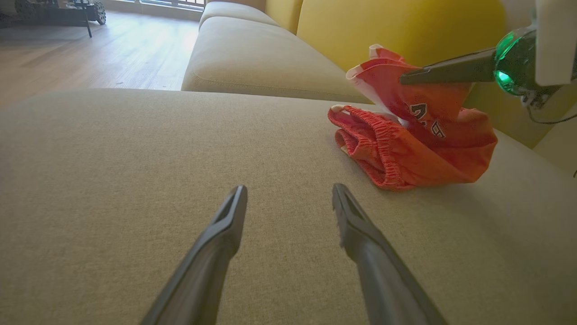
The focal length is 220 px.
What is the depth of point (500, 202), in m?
0.285
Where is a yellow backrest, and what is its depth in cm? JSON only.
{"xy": [397, 27], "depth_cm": 65.1}
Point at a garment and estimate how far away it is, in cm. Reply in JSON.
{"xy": [415, 144], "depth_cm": 23.4}
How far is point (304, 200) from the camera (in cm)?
21.9
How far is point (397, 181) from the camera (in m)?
0.241
